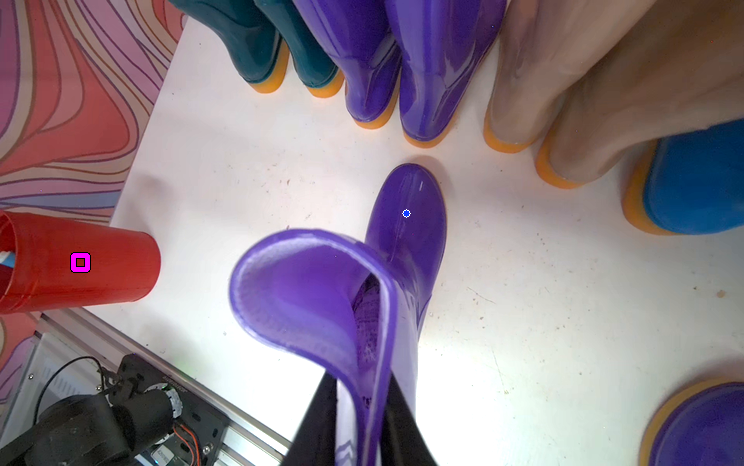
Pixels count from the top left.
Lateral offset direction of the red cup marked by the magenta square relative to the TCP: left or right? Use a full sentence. To reach the red cup marked by the magenta square, the hand has to go left.
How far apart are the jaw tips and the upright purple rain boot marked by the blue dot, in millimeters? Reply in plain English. Straight-line range from the fingertips to the upright purple rain boot marked by the blue dot: 213 mm.
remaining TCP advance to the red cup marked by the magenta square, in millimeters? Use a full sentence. Depth-wise, along the approach, the red cup marked by the magenta square lies in front of the fingers by 202 mm.
